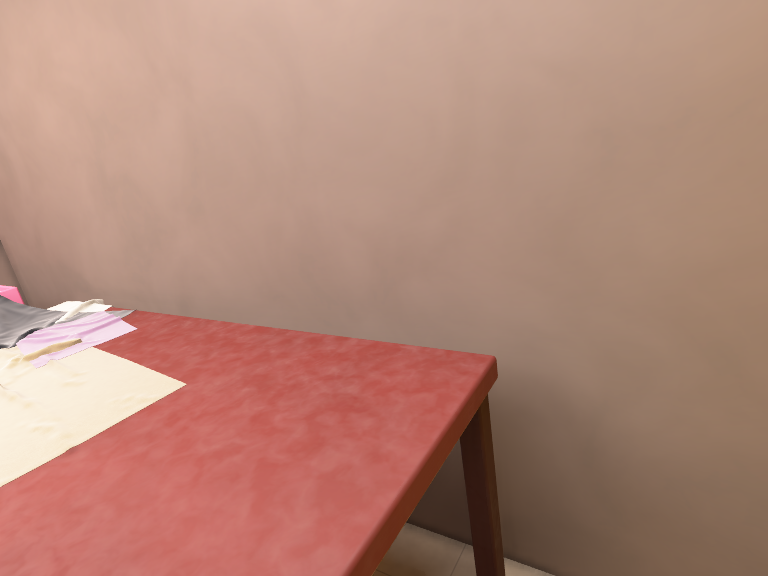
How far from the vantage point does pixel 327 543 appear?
0.635 meters

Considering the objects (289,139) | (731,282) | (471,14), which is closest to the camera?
(731,282)

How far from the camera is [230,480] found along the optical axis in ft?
2.578

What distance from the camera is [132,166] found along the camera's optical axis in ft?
5.377

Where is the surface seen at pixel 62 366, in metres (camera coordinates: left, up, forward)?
(0.913, -0.223, 1.346)

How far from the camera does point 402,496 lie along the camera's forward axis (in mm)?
703

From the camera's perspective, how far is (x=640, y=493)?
1095mm

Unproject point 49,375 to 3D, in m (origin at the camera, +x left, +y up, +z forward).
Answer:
(0.926, -0.242, 1.312)

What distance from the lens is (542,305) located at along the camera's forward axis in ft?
3.450

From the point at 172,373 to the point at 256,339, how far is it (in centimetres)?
23.0

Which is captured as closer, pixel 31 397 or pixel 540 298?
pixel 540 298

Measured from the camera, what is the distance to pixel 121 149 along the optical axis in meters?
1.636

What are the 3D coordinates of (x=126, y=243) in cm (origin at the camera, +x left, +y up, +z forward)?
(99.9, 17.3, 183.8)

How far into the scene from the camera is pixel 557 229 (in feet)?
3.197

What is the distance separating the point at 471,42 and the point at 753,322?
740mm

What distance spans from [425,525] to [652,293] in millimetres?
1044

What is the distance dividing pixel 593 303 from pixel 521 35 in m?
0.545

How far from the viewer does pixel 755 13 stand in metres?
0.710

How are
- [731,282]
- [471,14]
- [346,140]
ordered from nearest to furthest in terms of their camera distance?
[731,282]
[471,14]
[346,140]

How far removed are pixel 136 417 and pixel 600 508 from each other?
1110 millimetres

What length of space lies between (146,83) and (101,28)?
0.753 ft

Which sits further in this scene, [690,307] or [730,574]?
[730,574]

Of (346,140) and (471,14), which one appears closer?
(471,14)
